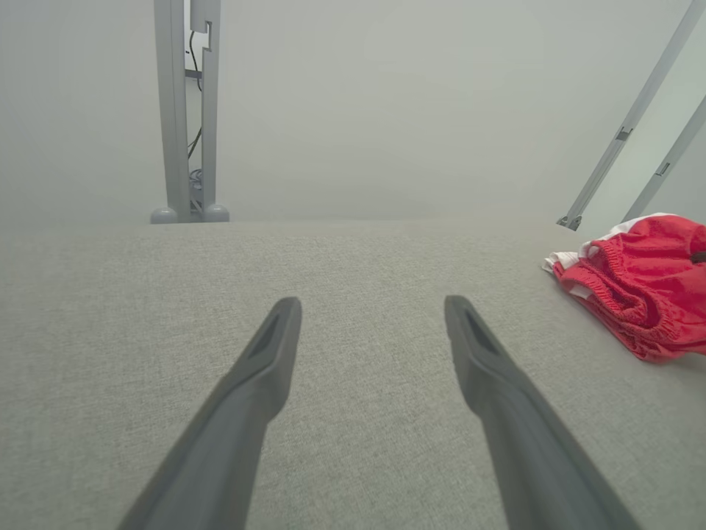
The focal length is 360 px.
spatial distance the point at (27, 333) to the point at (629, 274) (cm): 46.4
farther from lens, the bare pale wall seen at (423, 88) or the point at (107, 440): bare pale wall seen at (423, 88)
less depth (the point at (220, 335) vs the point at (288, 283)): point at (220, 335)
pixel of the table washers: not in frame
